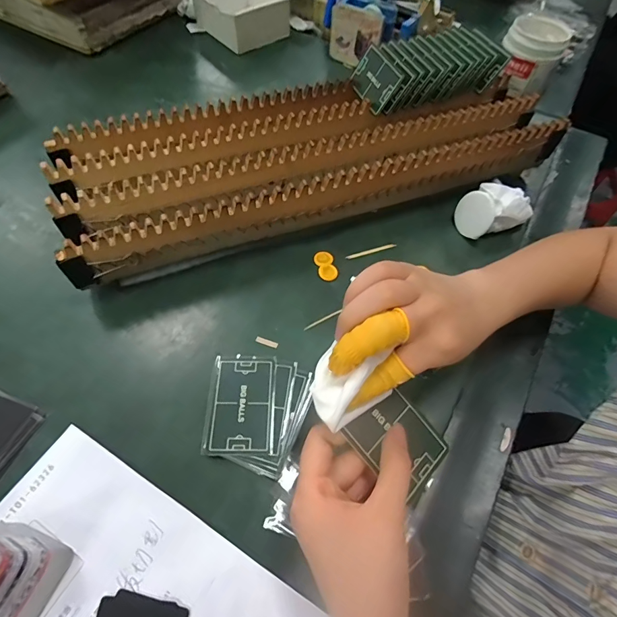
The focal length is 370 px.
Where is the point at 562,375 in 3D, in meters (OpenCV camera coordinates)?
(0.813, 0.214, 1.196)

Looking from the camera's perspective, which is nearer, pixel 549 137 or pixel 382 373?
pixel 382 373

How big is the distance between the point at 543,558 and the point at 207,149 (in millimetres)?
496

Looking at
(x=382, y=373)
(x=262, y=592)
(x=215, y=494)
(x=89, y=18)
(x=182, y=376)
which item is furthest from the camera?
(x=89, y=18)

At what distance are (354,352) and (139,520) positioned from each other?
0.223 m

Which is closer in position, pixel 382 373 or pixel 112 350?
pixel 382 373

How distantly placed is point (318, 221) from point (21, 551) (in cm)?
36.2

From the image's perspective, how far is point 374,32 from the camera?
1.896 feet

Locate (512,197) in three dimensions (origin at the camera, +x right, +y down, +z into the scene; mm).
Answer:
(240, -131, 439)

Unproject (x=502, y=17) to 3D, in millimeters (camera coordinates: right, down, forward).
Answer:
(440, -661, 851)

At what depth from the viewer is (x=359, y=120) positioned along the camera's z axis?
18.24 inches

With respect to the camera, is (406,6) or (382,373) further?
(406,6)

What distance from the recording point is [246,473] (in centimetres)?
30.5

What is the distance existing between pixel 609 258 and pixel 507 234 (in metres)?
0.122

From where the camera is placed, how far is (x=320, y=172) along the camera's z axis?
436 mm

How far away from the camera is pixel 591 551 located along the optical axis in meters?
0.254

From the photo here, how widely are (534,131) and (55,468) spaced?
59.9 centimetres

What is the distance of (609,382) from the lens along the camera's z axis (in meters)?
1.163

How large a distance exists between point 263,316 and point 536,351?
0.285 m

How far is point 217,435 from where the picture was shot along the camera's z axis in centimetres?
31.5

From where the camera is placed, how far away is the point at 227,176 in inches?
15.62

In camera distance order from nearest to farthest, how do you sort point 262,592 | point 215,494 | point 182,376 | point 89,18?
point 262,592
point 215,494
point 182,376
point 89,18

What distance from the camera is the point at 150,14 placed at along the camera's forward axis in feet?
2.177
